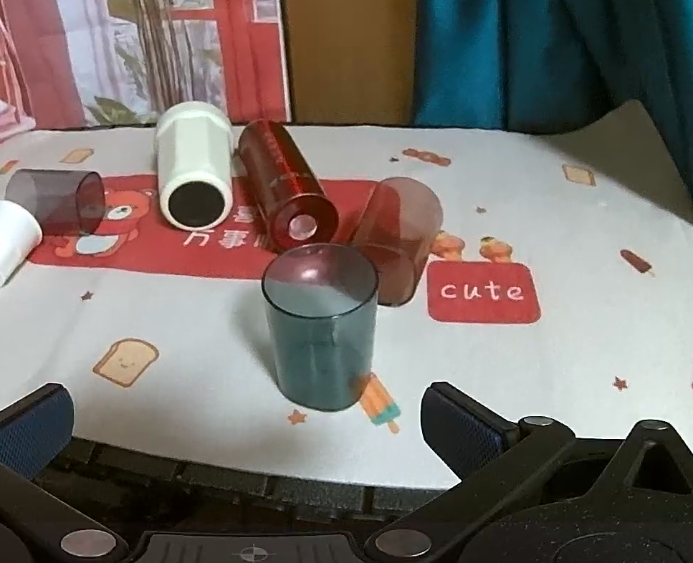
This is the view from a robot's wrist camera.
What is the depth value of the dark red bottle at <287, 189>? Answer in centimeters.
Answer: 45 cm
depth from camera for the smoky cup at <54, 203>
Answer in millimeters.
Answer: 463 mm
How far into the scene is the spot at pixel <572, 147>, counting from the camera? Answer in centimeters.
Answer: 65 cm
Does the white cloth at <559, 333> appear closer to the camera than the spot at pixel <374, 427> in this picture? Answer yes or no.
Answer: No
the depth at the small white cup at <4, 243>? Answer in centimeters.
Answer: 42 cm
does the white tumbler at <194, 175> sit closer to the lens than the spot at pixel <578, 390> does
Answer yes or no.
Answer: No
